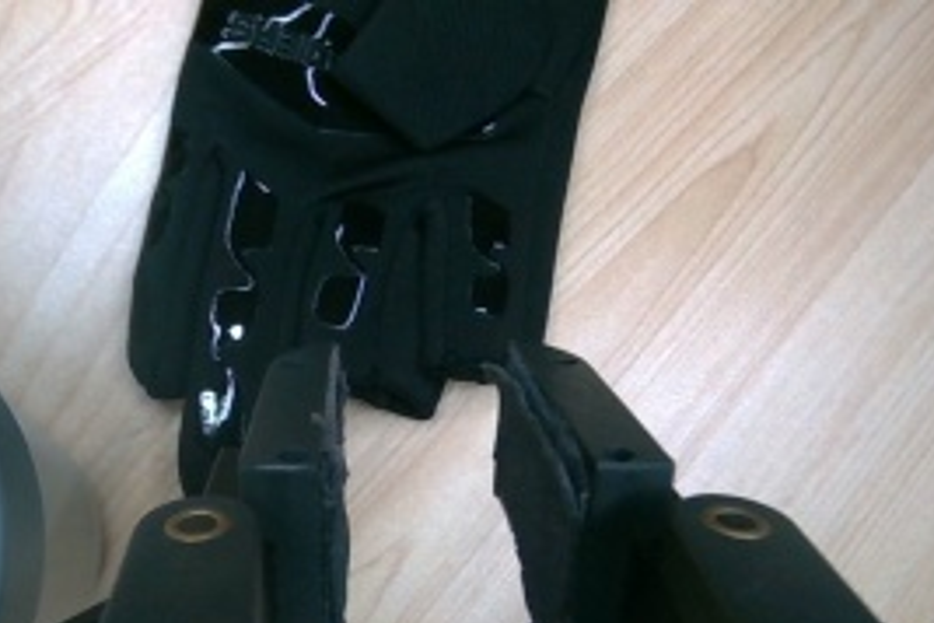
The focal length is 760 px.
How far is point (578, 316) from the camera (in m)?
0.19
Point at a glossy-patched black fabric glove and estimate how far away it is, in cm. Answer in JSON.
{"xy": [376, 194], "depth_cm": 17.7}
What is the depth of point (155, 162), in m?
0.18
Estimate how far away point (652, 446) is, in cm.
8.0
